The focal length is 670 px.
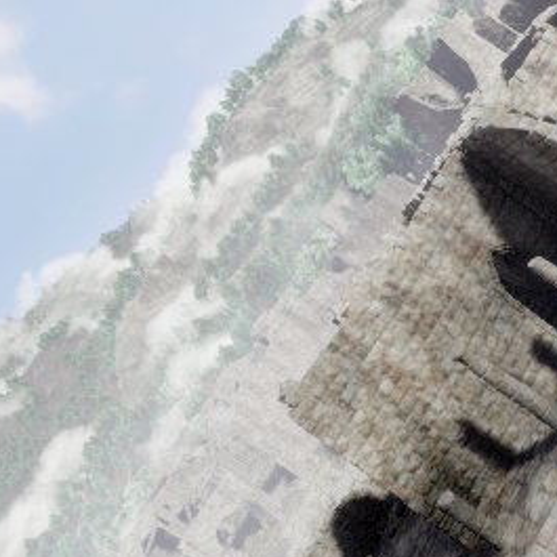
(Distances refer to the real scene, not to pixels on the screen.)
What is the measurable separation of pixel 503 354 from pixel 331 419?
233 inches

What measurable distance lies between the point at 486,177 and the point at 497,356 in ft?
19.6

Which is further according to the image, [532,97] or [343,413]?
[532,97]

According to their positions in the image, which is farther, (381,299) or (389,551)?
(389,551)

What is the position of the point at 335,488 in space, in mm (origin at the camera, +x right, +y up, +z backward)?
(5548, -18055, -61448)

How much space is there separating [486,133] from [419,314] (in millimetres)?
6170

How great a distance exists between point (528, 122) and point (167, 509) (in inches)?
2810

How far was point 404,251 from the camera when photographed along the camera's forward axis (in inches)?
856

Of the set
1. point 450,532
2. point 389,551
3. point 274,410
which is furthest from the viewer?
point 274,410

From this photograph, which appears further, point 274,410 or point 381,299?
point 274,410

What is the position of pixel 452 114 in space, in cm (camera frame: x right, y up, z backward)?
(1174, 1101, -4291)

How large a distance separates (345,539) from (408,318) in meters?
12.9

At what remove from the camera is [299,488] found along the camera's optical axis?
2666 inches

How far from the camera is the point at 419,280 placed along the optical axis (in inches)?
851

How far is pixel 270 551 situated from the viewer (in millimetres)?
58603

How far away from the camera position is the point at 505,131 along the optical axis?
62.0ft

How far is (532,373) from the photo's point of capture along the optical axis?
69.7 feet

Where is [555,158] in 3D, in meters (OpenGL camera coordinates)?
(8.16, 3.50, -18.37)

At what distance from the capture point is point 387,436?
20589 millimetres

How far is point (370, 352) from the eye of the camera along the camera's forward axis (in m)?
21.2

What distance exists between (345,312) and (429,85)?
24.2 meters

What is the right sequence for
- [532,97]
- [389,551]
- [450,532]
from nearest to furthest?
[450,532]
[532,97]
[389,551]

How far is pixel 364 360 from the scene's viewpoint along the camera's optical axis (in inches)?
835
